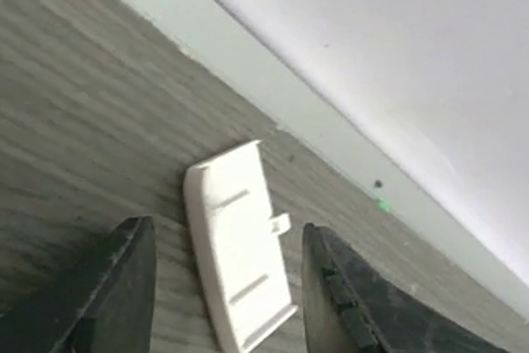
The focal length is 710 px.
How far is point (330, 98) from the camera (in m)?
0.23
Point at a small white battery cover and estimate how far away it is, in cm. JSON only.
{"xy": [244, 253], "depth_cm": 17.4}
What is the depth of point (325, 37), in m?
0.21
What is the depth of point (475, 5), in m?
0.20
